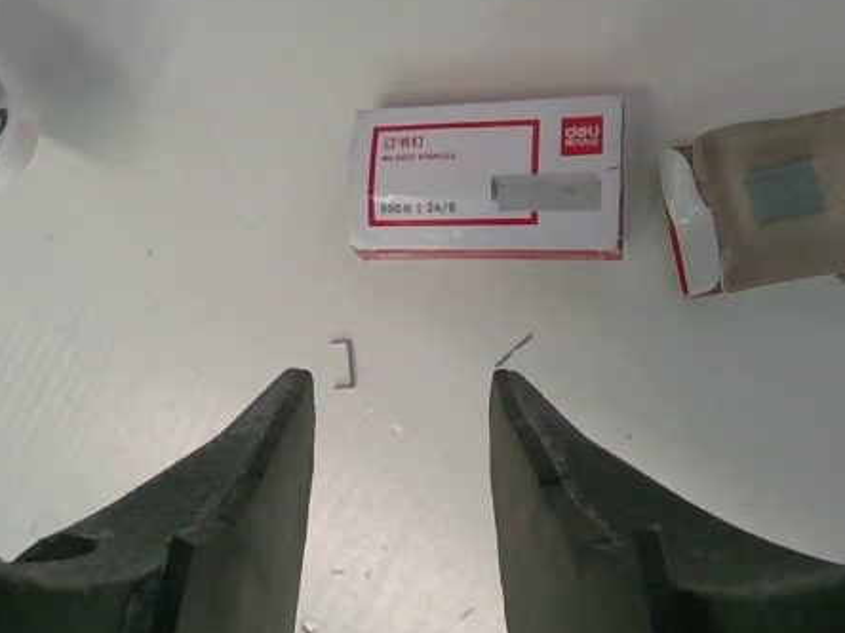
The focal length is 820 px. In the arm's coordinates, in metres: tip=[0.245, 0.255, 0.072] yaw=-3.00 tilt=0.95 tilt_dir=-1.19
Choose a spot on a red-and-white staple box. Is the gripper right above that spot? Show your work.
Red-and-white staple box: at (488, 177)
Where the gripper would land: (484, 362)
Offset right in the picture: about 0.006 m
Offset up in the picture: about 0.046 m
Picture right, in the arm's axes = (cos(yaw), sin(yaw)) = (cos(-3.00), sin(-3.00)) = (-0.990, -0.141)
Picture up, in the arm's axes = (-sin(yaw), cos(yaw)) = (0.141, -0.990)
Move = offset right * picture right + offset up * picture up = 0.006 * (-0.990, -0.141) + 0.046 * (0.141, -0.990) = (0.001, -0.046) m
New position = tip + move = (0.245, 0.255) + (0.001, -0.046) = (0.246, 0.209) m
Length of the move = sqrt(0.001^2 + (-0.046)^2) = 0.046 m
Lined up (within 0.02 m)? 0.046 >= 0.02, so no
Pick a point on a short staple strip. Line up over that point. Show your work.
Short staple strip: at (794, 189)
Where the gripper would land: (484, 362)
Offset right in the picture: about 0.075 m
Offset up in the picture: about 0.042 m
Picture right, in the arm's axes = (cos(yaw), sin(yaw)) = (cos(-3.00), sin(-3.00)) = (-0.990, -0.141)
Picture up, in the arm's axes = (-sin(yaw), cos(yaw)) = (0.141, -0.990)
Move = offset right * picture right + offset up * picture up = 0.075 * (-0.990, -0.141) + 0.042 * (0.141, -0.990) = (-0.068, -0.052) m
New position = tip + move = (0.245, 0.255) + (-0.068, -0.052) = (0.177, 0.203) m
Length of the move = sqrt((-0.068)^2 + (-0.052)^2) = 0.086 m
Lined up to begin with (within 0.02 m)? 0.086 >= 0.02, so no
